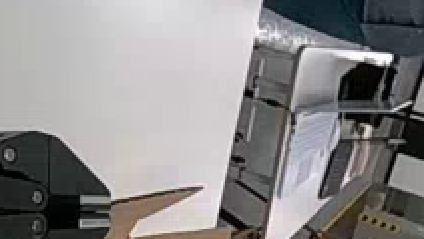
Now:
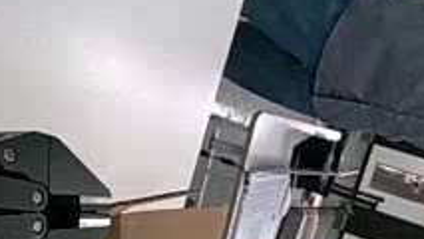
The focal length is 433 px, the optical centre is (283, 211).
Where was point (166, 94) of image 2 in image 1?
[199, 54]
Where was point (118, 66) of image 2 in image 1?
[145, 35]
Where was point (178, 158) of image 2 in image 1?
[218, 118]
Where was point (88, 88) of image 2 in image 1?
[116, 66]
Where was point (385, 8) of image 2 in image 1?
out of view
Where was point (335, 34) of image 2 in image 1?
out of view
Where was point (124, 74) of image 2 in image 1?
[152, 43]
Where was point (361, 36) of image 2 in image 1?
out of view
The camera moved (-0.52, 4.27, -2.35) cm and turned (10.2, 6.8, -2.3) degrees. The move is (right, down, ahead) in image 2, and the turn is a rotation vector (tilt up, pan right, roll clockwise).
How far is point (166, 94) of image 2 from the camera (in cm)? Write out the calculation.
In image 1: (199, 54)
Lens distortion: small
With the camera's turn undone = (199, 54) rotated by (-10.2, -6.8, 2.3) degrees = (154, 129)
Shift in y = 129 - 94 = 35 px
Pixels from centre = 129 - 211 = -82 px
Depth = (focal length × move down - pixels from centre × move ahead) / shift = (433 × 4.27 - (-82) × (-2.35)) / 35 = (1848.91 - 192.7) / 35 = 1656.21 / 35 = 47.3 cm
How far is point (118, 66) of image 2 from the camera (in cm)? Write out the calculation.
In image 1: (145, 35)
Lens distortion: small
With the camera's turn undone = (145, 35) rotated by (-10.2, -6.8, 2.3) degrees = (101, 108)
Shift in y = 108 - 66 = 42 px
Pixels from centre = 108 - 211 = -103 px
Depth = (focal length × move down - pixels from centre × move ahead) / shift = (433 × 4.27 - (-103) × (-2.35)) / 42 = (1848.91 - 242.05) / 42 = 1606.86 / 42 = 38.3 cm
